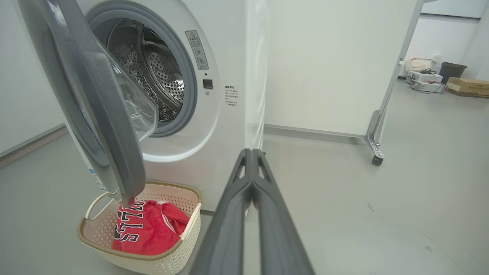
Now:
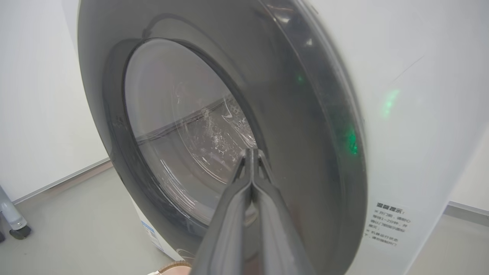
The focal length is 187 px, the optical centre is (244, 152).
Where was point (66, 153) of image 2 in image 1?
out of view
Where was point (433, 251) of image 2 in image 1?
[282, 160]
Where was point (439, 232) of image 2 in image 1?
[287, 152]
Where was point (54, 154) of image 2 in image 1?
out of view
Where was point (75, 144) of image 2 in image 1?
out of view
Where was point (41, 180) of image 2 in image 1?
out of view
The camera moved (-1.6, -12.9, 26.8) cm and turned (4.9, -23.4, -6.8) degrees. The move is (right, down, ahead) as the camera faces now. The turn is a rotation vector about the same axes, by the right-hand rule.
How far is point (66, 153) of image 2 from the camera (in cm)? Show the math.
Same point in image 1: out of view, so can't triangulate
Depth by eye ~ 90.3 cm
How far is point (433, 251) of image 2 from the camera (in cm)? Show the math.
Same point in image 1: (282, 160)
Lens distortion: too large to triangulate
Depth by eye ~ 51.3 cm
